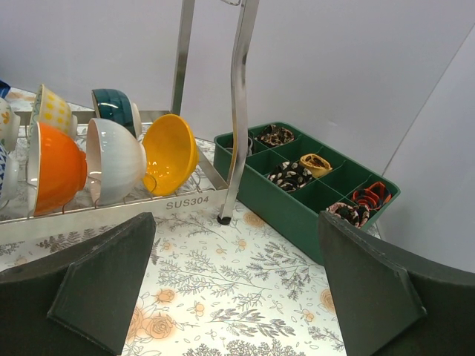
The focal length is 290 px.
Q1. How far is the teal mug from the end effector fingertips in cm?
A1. About 38.4 centimetres straight-line.

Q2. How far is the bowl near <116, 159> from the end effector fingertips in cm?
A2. About 26.3 centimetres straight-line.

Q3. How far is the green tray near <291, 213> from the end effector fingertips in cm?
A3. About 32.3 centimetres straight-line.

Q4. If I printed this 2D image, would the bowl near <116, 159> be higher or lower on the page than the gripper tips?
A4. In the 2D image, the bowl near <116, 159> appears higher than the gripper tips.

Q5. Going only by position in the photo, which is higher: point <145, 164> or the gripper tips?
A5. Point <145, 164> is higher in the photo.

